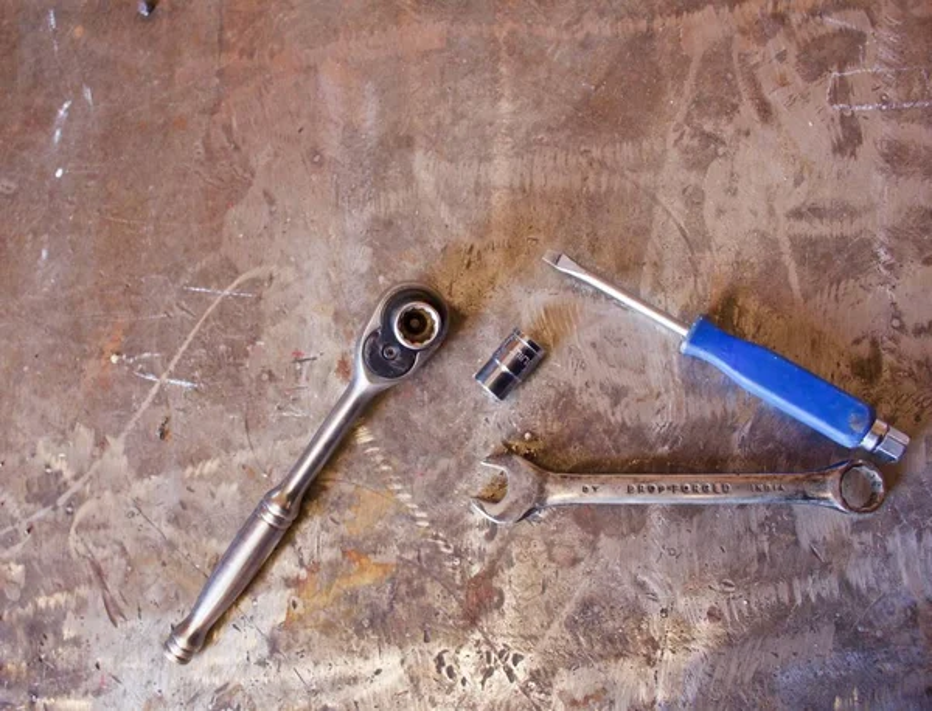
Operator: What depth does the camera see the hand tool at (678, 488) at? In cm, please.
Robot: 42.0cm.
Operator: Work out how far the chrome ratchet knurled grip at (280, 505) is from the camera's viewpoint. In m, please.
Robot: 0.424m.
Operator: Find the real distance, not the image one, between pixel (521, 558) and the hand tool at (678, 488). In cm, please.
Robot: 7.3cm.
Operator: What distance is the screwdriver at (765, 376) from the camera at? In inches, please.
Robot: 16.2in.
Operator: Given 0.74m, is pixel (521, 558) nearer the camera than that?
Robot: Yes.
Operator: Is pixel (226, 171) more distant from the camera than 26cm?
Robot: Yes.
